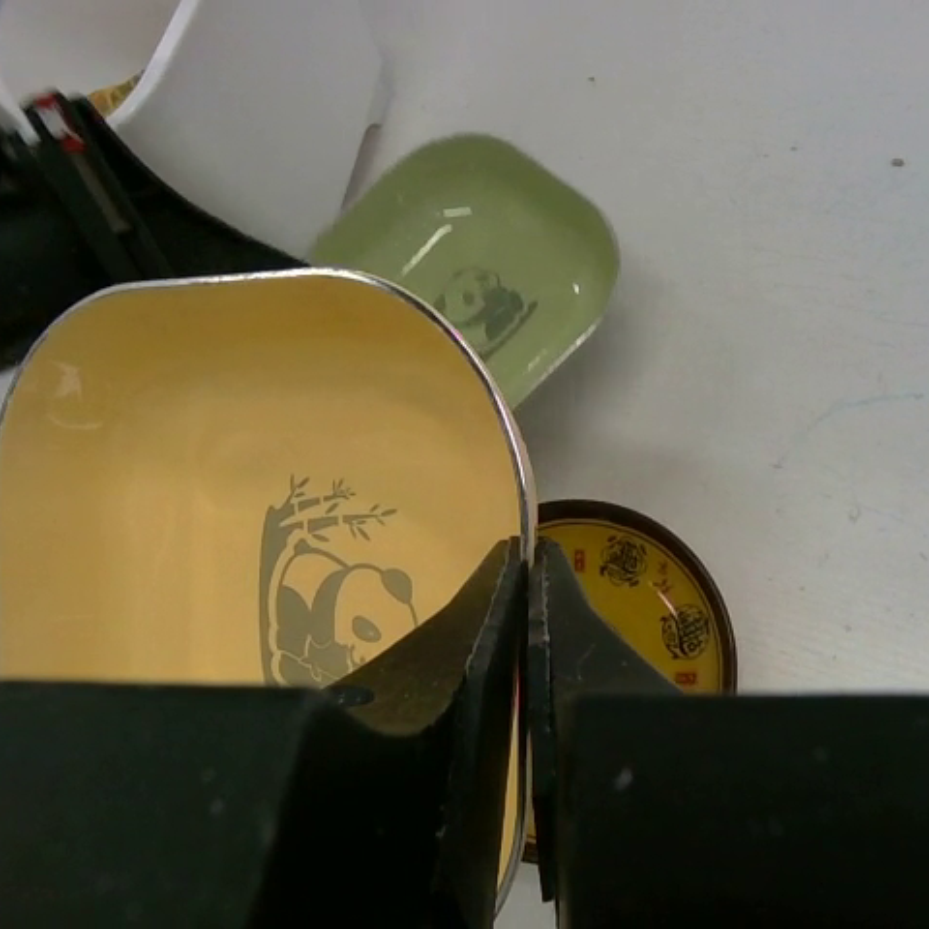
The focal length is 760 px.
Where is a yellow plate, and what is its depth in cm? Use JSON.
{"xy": [233, 484], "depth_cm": 19.7}
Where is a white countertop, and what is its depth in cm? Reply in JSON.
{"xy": [908, 293], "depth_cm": 35.8}
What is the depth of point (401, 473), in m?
0.179
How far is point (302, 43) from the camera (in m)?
0.434
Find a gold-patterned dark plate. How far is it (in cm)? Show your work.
Pixel: (647, 600)
Opposite edges: (563, 500), (736, 673)
Apparent span = √((736 - 563)² + (673 - 500)²) = 245 px
Real span ≈ 10.9 cm
Depth = focal length × real span / apparent span = 760 × 10.9 / 245 = 33.8 cm
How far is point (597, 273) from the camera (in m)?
0.360
